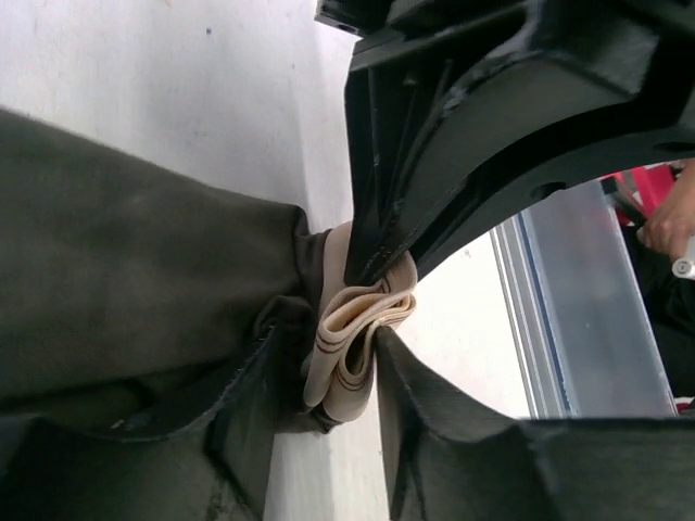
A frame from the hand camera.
How distant is the point at (241, 49) from the point at (614, 70) in centimeters? Round it.
Answer: About 17 cm
How distant is the point at (175, 397) from the point at (365, 306) in centimeters? Round it.
Answer: About 6 cm
How distant is the point at (337, 490) from the point at (262, 129) in centimeters? Round it.
Answer: About 15 cm
Check whether the distance from the camera to the point at (337, 490) exceeds 30 cm.
Answer: Nope
I want the one farther from the camera, the point at (166, 47) or the point at (241, 49).
Answer: The point at (241, 49)
Check whether the distance from the camera to the point at (175, 397) exceeds 4 cm.
Answer: Yep
Need to know the nearer one: the point at (614, 70) or the point at (365, 306).
Answer: The point at (614, 70)
